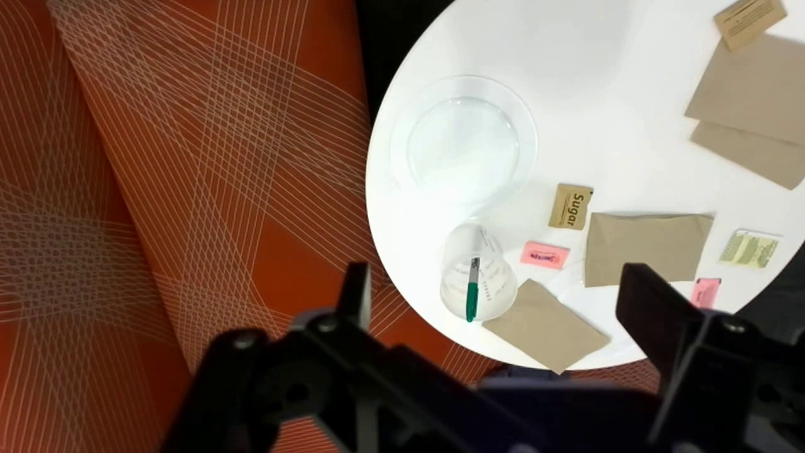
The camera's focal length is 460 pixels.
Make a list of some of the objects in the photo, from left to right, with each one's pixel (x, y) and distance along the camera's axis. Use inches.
1. orange patterned chair: [175, 175]; 35.2 in
2. green marker: [471, 299]; 22.0 in
3. clear plastic cup: [497, 287]; 23.7 in
4. brown paper napkin: [537, 323]; 27.4 in
5. pink sweetener packet: [538, 254]; 25.6 in
6. brown sugar packet: [569, 211]; 24.4 in
7. brown paper napkin: [673, 245]; 25.0 in
8. pink sweetener packet: [705, 292]; 26.3 in
9. yellow sweetener packet: [744, 248]; 25.0 in
10. brown paper napkin: [749, 102]; 21.4 in

